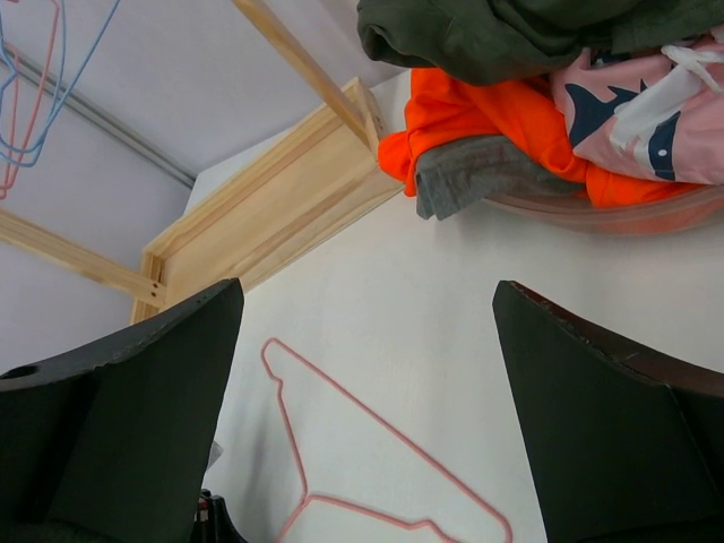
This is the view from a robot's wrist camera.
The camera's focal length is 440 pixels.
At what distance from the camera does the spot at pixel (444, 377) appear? 18.0 in
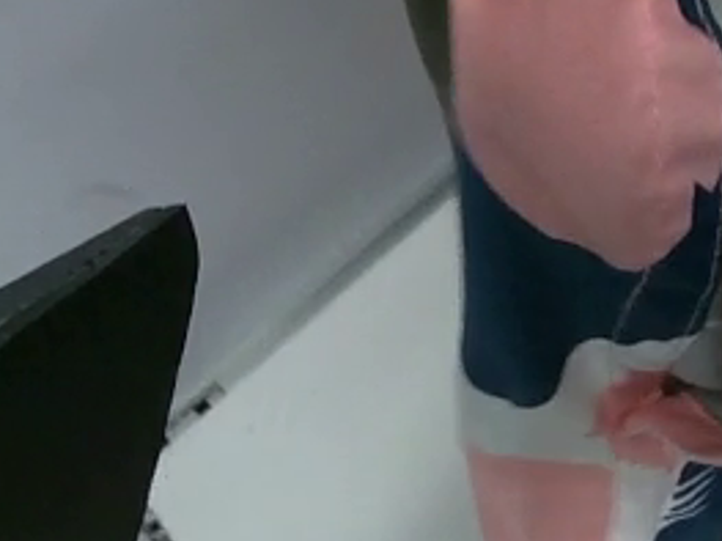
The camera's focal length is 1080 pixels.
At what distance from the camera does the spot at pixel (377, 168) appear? 25.6 in
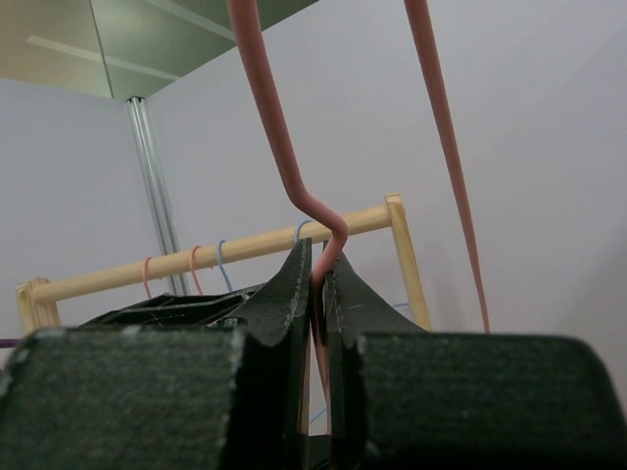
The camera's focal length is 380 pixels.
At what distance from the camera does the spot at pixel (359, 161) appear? 25.8 in
